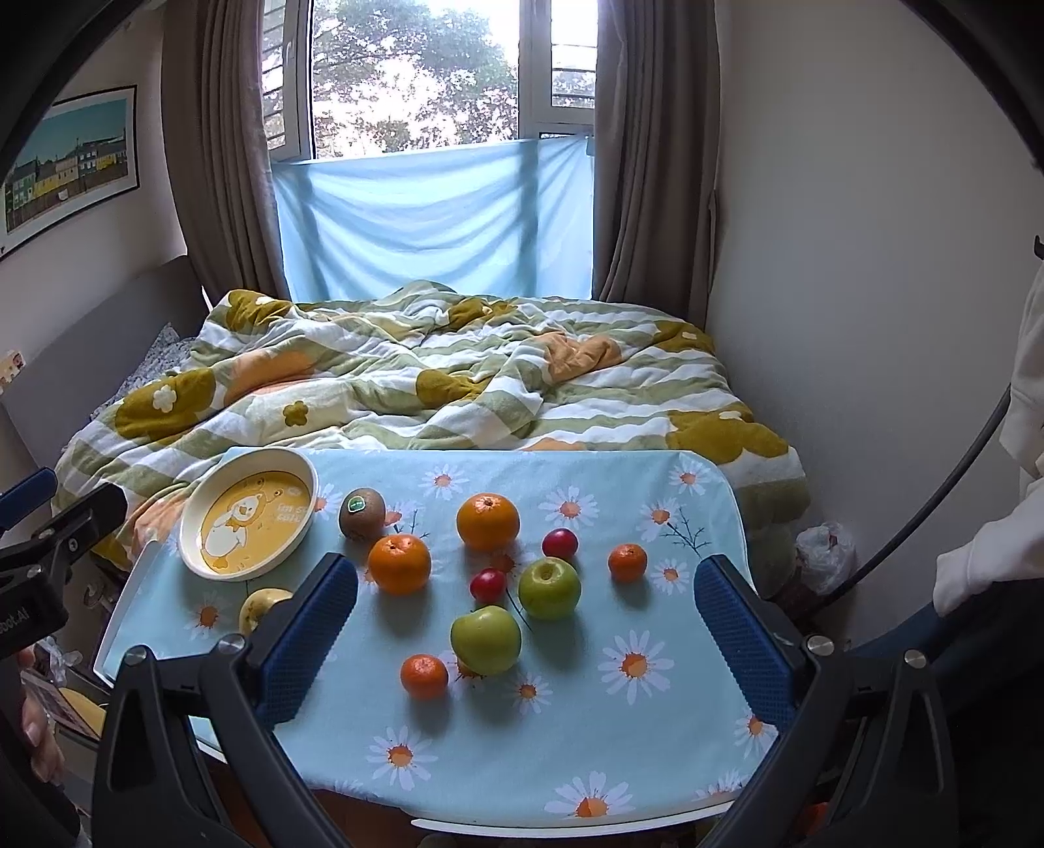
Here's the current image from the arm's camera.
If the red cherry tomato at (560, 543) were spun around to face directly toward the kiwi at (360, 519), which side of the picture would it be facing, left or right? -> Left.
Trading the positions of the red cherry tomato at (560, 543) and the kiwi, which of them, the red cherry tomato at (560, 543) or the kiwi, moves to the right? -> The kiwi.
